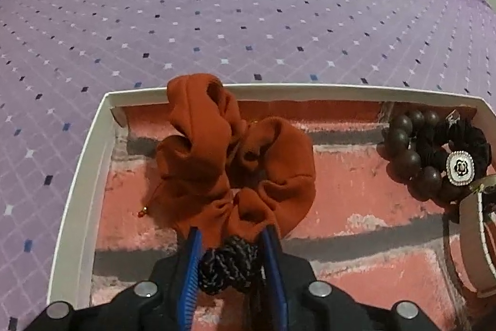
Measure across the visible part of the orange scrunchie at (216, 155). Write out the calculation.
Physical size ≈ 7.8 cm
Edges: (156, 153), (314, 179)
Apparent size = √((314 − 156)² + (179 − 153)²) = 160 px
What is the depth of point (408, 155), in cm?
17.2
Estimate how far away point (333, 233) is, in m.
0.153
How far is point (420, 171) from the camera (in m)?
0.168
